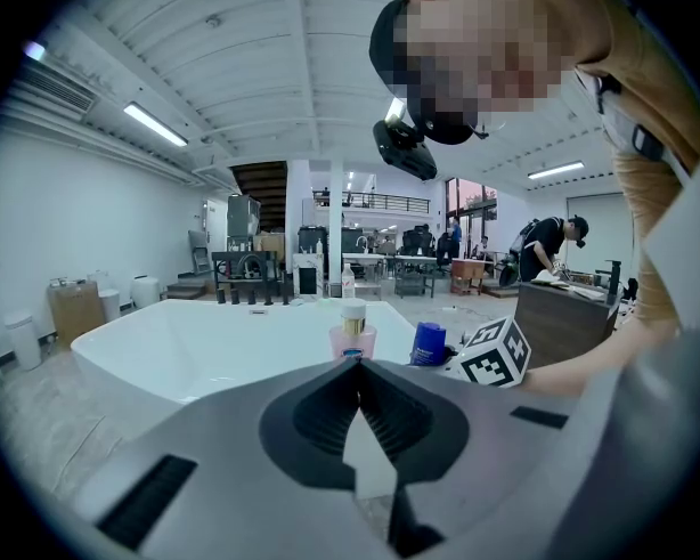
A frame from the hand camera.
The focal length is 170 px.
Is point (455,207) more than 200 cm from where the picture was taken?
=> Yes.
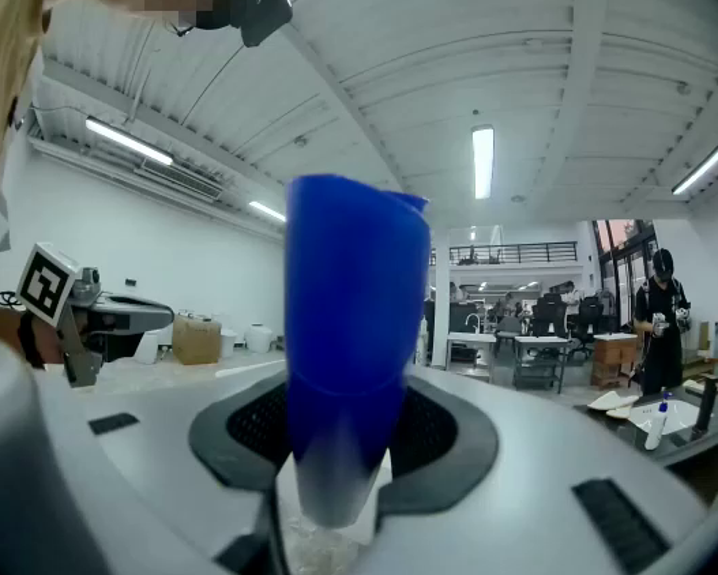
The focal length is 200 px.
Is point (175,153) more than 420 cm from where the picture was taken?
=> No.
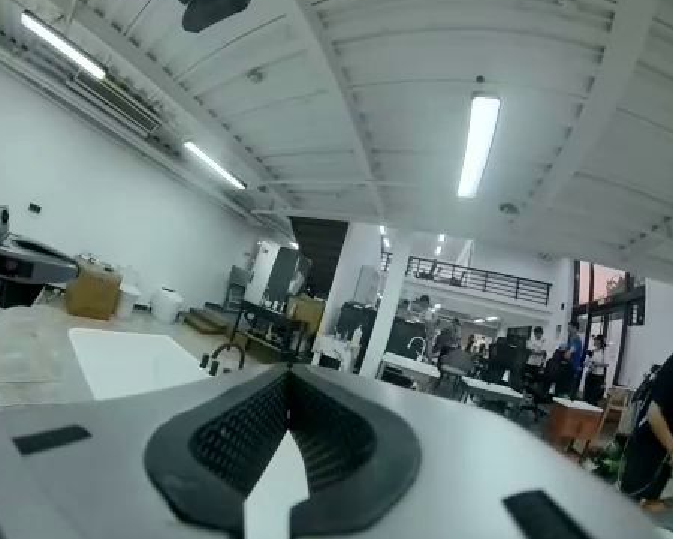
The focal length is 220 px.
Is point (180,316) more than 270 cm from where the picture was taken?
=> Yes.
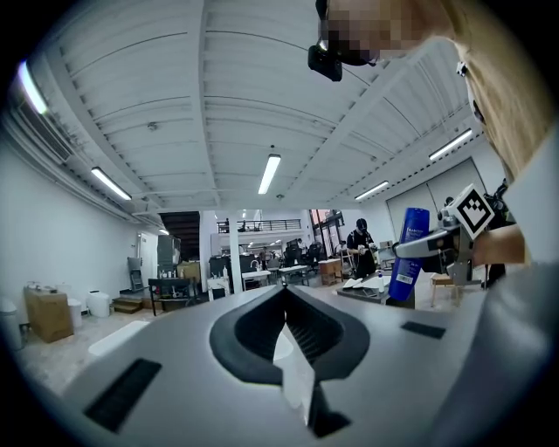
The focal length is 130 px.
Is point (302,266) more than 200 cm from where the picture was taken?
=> Yes.
